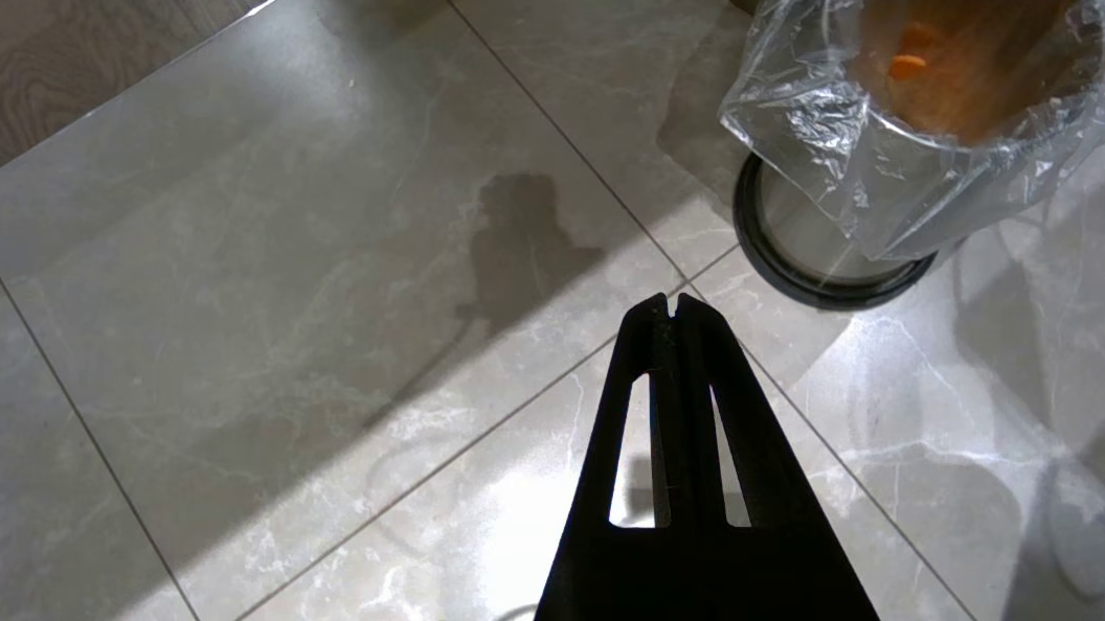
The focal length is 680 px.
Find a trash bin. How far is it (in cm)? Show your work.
Pixel: (852, 100)
Edges: (740, 138), (1099, 138)
Apparent size = 1099 - 740 = 359 px
True size: about 23.9 cm
Distance = focal length * true size / apparent size = 680 * 23.9 / 359 = 45.3 cm
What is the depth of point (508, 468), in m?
0.698
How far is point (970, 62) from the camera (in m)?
0.585
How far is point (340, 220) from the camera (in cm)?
77.1
